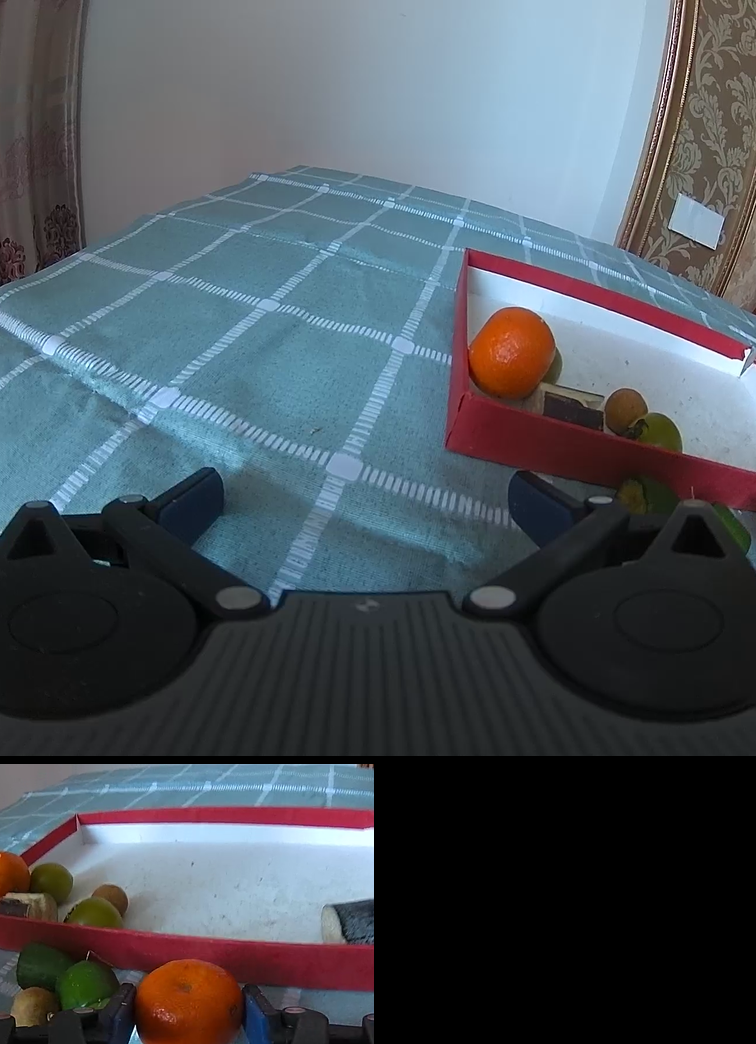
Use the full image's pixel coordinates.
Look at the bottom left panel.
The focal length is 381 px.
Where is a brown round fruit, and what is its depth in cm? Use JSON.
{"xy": [111, 897], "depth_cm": 25.0}
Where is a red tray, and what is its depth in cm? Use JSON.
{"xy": [242, 958], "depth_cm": 18.5}
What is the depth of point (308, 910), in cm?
25.1
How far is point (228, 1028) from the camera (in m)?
0.117
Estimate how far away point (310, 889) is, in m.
0.271
